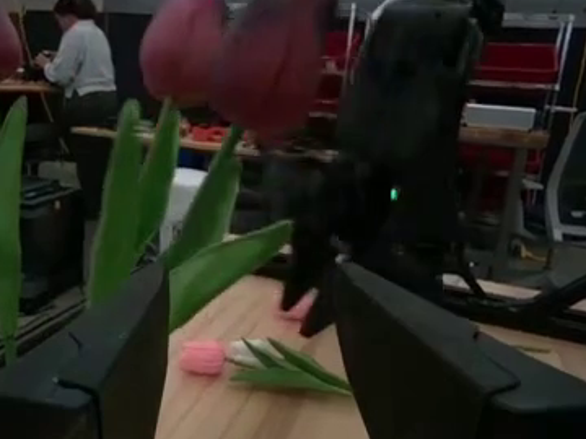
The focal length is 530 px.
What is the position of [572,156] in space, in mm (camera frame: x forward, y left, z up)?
(2953, -1423, 329)

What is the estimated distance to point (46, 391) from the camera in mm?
55

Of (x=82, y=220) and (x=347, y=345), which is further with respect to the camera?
(x=82, y=220)

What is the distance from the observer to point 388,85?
358 millimetres

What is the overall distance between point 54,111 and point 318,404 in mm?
3133

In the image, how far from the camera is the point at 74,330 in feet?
0.227

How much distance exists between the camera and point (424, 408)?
0.077 metres

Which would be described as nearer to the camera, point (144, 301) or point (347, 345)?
point (144, 301)

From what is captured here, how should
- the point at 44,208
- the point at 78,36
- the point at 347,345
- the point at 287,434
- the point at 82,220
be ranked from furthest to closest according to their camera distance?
1. the point at 78,36
2. the point at 82,220
3. the point at 44,208
4. the point at 287,434
5. the point at 347,345

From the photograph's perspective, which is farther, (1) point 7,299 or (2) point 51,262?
(2) point 51,262

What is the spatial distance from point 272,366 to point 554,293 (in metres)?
0.408

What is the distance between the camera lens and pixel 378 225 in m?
0.408

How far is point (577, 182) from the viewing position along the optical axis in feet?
9.987

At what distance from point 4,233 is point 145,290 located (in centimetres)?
15.5

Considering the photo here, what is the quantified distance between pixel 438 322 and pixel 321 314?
1.150 feet

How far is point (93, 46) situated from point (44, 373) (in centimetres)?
339.5

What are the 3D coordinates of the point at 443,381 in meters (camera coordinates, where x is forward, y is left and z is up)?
(0.072, -0.019, -0.021)

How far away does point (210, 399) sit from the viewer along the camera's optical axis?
49.1 cm

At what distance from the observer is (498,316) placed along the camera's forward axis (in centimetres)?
74.8

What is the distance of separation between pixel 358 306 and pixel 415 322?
1.7cm

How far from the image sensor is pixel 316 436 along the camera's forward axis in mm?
464

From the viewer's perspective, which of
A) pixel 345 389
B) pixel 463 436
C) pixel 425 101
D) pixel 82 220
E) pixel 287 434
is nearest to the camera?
pixel 463 436

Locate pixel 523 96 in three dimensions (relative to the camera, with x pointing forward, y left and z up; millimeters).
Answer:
(3771, -1524, 831)
